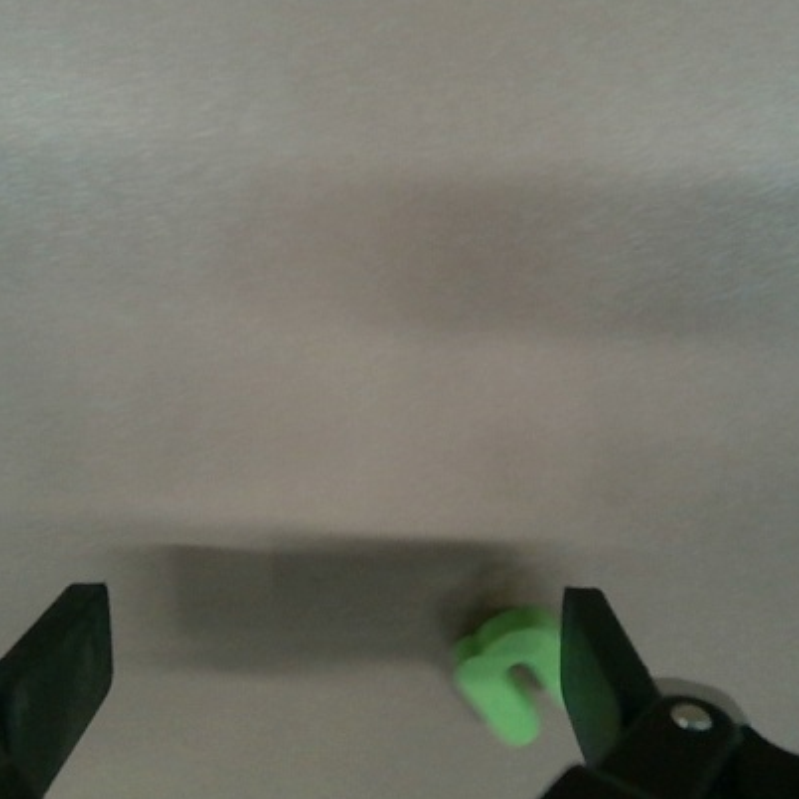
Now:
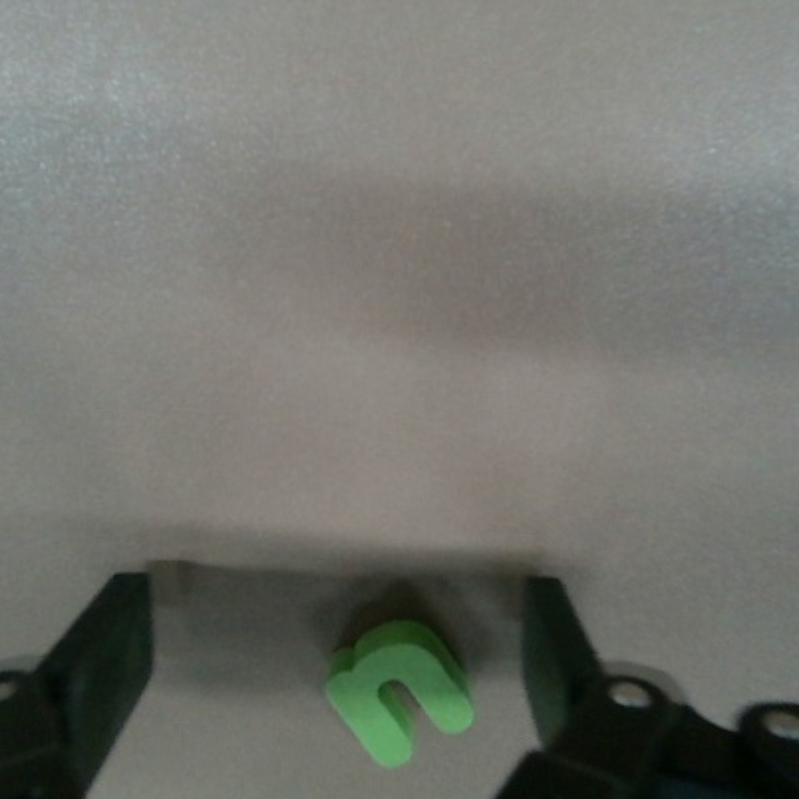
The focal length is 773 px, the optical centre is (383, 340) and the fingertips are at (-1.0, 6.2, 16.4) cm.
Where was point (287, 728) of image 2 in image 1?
[413, 713]
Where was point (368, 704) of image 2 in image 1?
[496, 687]
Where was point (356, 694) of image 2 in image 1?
[485, 678]
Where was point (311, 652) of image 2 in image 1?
[434, 639]
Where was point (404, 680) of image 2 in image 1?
[530, 664]
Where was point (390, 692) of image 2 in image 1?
[517, 675]
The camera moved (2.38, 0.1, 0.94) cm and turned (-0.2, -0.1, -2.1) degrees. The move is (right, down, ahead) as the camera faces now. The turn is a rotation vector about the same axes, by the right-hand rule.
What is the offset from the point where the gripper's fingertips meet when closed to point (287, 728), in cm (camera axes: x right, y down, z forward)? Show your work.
In image 1: (413, 713)
Lens distortion: small
Without the rotation = (413, 713) rotated by (0.2, 0.1, 2.1) degrees = (401, 711)
Disparity in x = 401 - 287 = 114 px
Pixels from centre = 401 - 383 = 18 px
Depth = (focal length * move right - pixels from centre * move ahead) / disparity = (773 * 2.38 - 18 * 0.94) / 114 = (1839.74 - 16.92) / 114 = 1822.82 / 114 = 16.0 cm
Right of the camera = (x - centre x) * depth / focal length = (287 - 383) * 16.0 / 773 = -2.0 cm
Down from the camera = (y - centre y) * depth / focal length = (728 - 340) * 16.0 / 773 = 8.0 cm
Offset = (right, down, depth) - fingertips = (-2.0, 8.0, 16.0) - (-1.0, 6.2, 16.4) = (-1.0, 1.8, -0.4) cm
Between the fingers? no
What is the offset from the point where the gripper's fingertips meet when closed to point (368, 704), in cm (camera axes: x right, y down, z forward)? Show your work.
In image 1: (496, 687)
Lens distortion: small
Without the rotation = (496, 687) rotated by (0.2, 0.1, 2.1) degrees = (484, 688)
Disparity in x = 484 - 368 = 116 px
Pixels from centre = 484 - 383 = 101 px
Depth = (focal length * move right - pixels from centre * move ahead) / disparity = (773 * 2.38 - 101 * 0.94) / 116 = (1839.74 - 94.94) / 116 = 1744.8 / 116 = 15.0 cm
Right of the camera = (x - centre x) * depth / focal length = (368 - 383) * 15.0 / 773 = -0.3 cm
Down from the camera = (y - centre y) * depth / focal length = (704 - 340) * 15.0 / 773 = 7.1 cm
Offset = (right, down, depth) - fingertips = (-0.3, 7.1, 15.0) - (-1.0, 6.2, 16.4) = (0.7, 0.9, -1.4) cm
Between the fingers? yes
